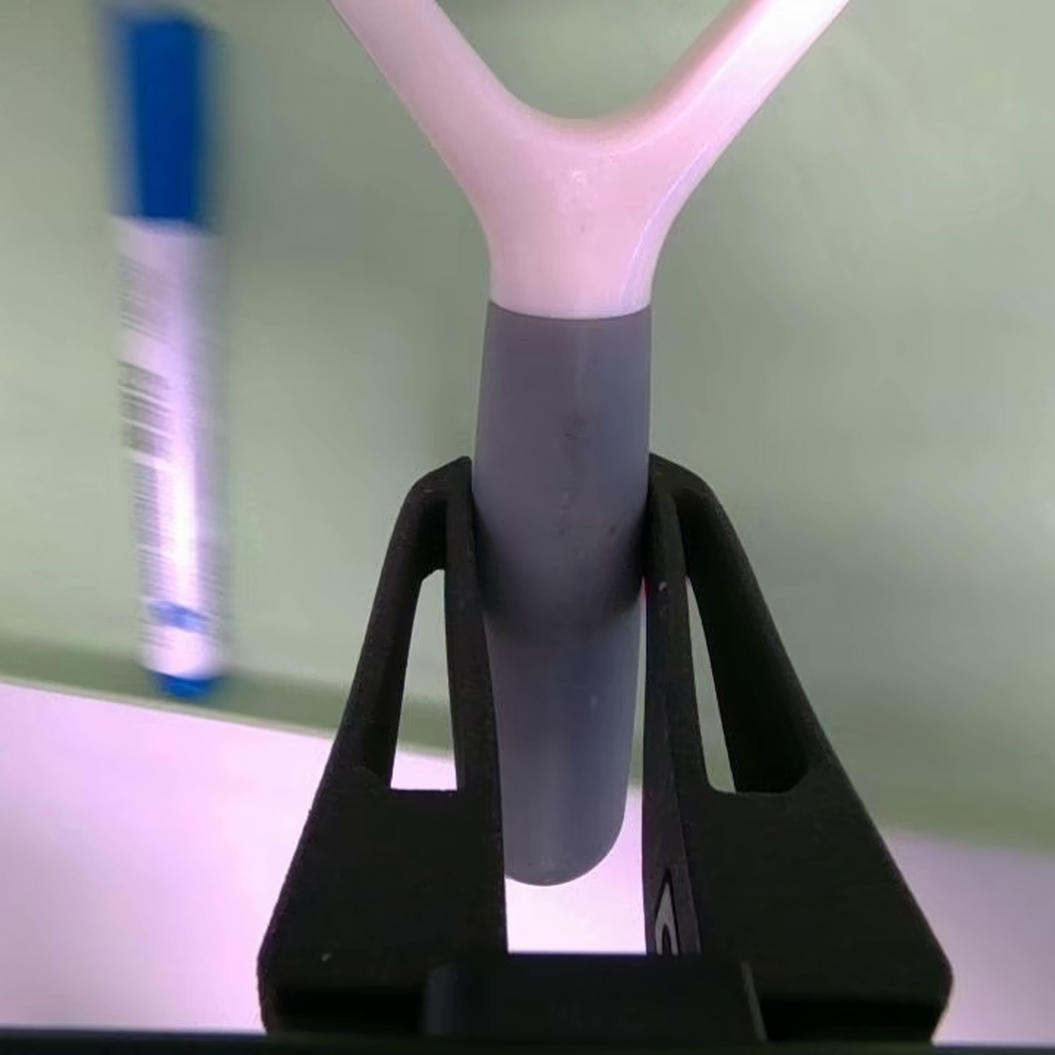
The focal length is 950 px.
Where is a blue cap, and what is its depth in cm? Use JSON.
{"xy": [167, 151], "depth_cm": 17.9}
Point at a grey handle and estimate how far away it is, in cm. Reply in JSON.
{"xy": [564, 400], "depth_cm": 9.4}
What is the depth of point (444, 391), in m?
0.198
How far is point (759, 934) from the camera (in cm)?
6.4
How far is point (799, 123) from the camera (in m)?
0.166
